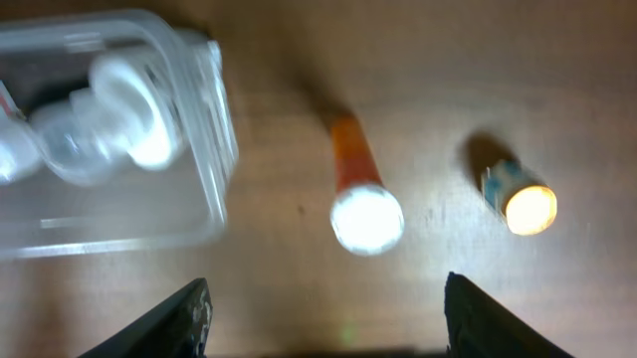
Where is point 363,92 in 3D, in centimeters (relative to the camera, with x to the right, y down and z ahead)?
(4.0, -7.0, 26.6)

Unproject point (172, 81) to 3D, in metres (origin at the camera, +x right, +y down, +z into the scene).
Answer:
(-0.073, -0.050, 0.165)

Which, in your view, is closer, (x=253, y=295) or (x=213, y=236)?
(x=213, y=236)

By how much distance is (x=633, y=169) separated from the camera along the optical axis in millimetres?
293

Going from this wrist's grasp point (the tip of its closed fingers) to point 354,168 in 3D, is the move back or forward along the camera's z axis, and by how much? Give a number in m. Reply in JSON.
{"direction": "forward", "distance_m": 0.088}

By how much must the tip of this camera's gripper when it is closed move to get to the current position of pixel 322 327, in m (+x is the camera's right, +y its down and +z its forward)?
(0.009, 0.148, 0.298)

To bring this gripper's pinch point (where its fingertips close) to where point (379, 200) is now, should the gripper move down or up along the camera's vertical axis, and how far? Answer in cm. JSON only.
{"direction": "up", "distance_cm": 2.4}

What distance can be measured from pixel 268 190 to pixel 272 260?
0.085 m

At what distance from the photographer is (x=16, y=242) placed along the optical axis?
0.342 meters

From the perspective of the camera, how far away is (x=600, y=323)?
383 mm

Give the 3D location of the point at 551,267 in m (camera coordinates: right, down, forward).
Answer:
(0.255, 0.096, 0.345)

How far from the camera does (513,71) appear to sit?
25.7 cm

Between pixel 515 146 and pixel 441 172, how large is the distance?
66 mm

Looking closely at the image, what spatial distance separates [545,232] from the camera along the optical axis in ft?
1.067

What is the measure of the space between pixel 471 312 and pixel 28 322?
529mm

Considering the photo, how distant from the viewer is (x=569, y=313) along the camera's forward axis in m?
0.376

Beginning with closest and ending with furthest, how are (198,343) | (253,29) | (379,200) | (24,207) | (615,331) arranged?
(198,343) → (379,200) → (253,29) → (24,207) → (615,331)

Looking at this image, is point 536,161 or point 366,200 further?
point 536,161

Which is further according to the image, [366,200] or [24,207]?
[24,207]

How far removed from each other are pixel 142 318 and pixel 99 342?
458mm

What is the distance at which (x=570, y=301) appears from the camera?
36.7 centimetres

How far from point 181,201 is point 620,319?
20.28 inches

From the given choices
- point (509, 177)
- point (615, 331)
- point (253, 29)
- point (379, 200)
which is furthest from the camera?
point (615, 331)

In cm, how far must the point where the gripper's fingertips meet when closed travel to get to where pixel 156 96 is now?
13.9

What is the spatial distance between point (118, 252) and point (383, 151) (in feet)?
0.975

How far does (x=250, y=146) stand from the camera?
0.288 metres

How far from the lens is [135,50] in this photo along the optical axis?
170mm
